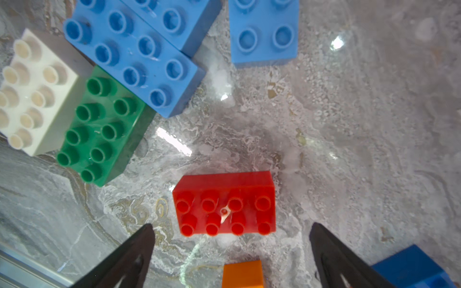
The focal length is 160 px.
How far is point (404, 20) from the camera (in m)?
0.086
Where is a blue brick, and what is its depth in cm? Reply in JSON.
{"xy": [104, 29], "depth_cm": 8.0}
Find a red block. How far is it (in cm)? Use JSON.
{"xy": [233, 199], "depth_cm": 9.7}
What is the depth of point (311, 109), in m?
0.101
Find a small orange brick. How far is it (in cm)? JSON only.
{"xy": [242, 275], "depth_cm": 12.6}
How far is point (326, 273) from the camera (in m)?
0.080
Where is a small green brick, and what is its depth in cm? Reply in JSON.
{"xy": [112, 119], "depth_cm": 9.3}
